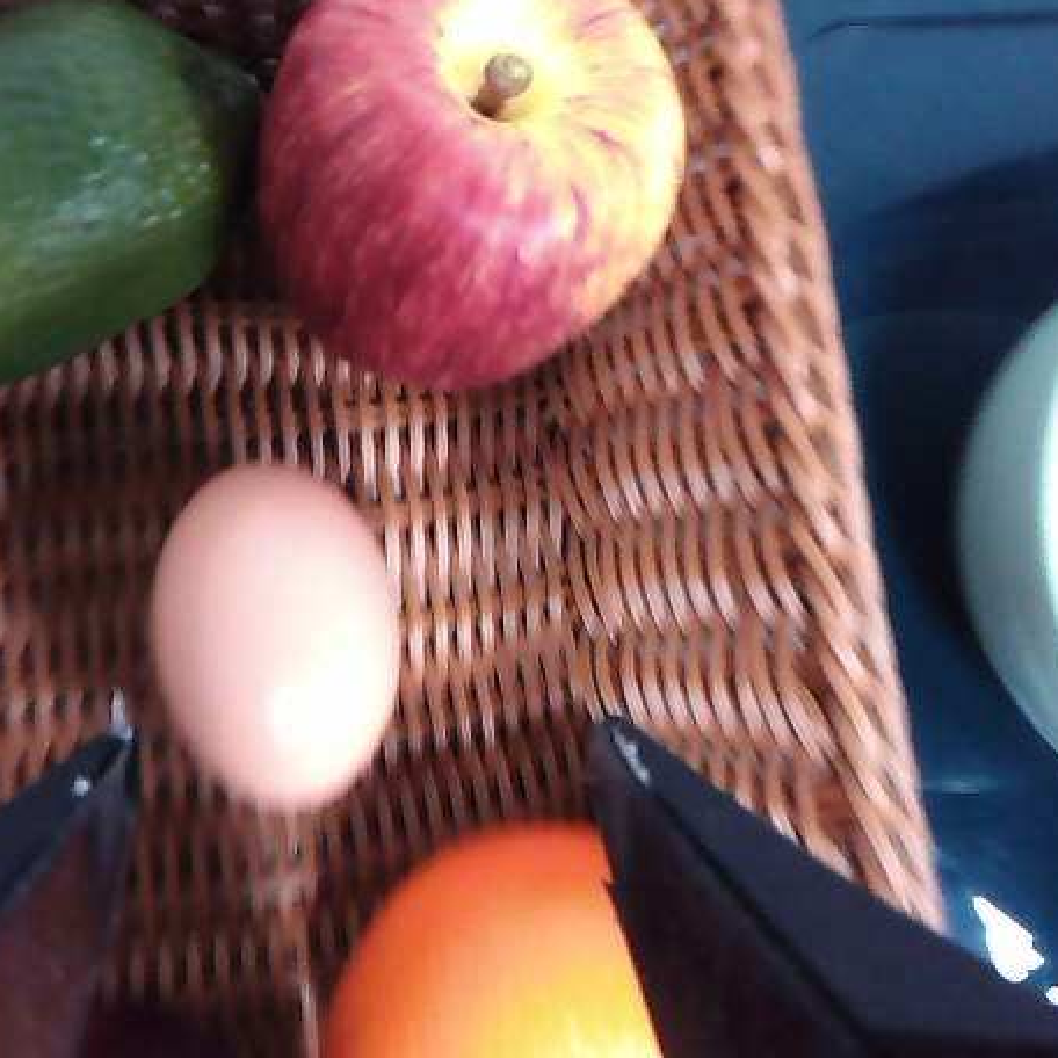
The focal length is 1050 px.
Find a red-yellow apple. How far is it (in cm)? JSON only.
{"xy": [472, 154], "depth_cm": 15.5}
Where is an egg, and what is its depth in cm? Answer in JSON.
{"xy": [272, 662], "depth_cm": 17.6}
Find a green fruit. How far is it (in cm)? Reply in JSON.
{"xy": [3, 189], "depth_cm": 15.9}
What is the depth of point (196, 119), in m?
0.17
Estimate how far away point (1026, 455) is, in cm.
20.3
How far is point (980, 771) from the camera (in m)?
0.25
